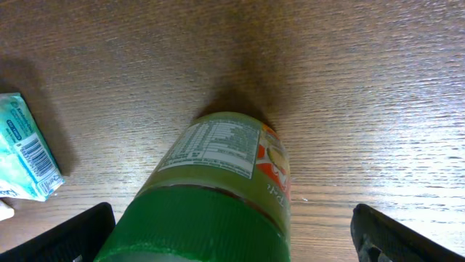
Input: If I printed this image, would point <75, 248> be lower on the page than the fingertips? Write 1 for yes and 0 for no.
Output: 1.
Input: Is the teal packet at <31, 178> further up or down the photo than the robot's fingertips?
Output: In the photo, the teal packet at <31, 178> appears further up.
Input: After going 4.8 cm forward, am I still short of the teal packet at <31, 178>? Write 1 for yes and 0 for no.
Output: 1
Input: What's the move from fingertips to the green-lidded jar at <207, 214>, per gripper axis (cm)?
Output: For the jaws to reach the green-lidded jar at <207, 214>, they need to travel 0.6 cm left, 2.2 cm up and 2.2 cm back.
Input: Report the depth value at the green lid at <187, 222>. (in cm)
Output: In camera coordinates, the green lid at <187, 222> has a depth of 6.3 cm.
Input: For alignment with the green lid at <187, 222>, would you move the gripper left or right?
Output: To bring the tool in line with the green lid at <187, 222>, nudge it left.
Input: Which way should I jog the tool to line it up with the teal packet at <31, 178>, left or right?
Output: From the hand's current position, the teal packet at <31, 178> is to the left.
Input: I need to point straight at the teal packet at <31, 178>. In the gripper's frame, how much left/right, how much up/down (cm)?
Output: The alignment correction needed for the teal packet at <31, 178> in the gripper's own frame is 13.8 cm left and 2.7 cm down.
